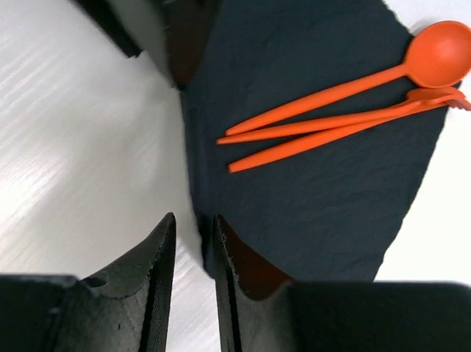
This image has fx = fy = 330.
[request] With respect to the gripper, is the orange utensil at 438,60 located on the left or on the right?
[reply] right
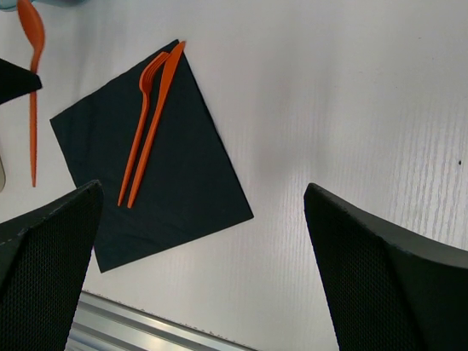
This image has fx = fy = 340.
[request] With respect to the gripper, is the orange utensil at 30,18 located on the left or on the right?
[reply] left
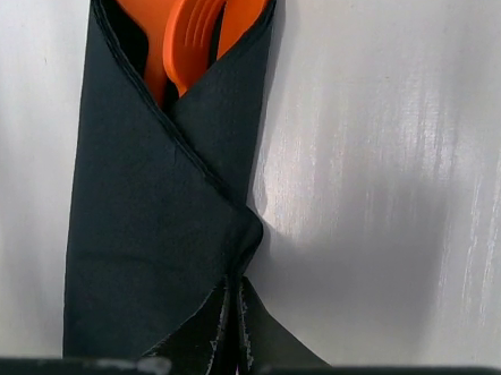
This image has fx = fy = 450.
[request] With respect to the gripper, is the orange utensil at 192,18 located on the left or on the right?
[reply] left
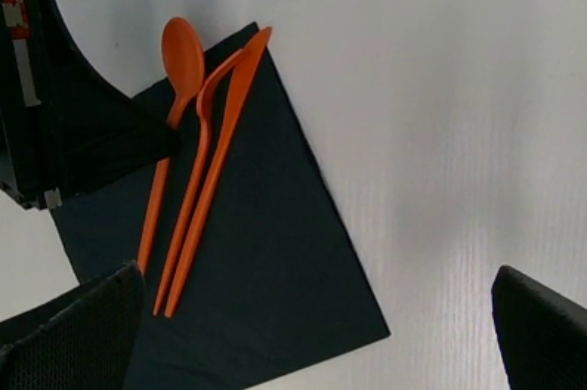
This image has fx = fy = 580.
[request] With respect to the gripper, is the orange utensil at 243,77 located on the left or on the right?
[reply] left
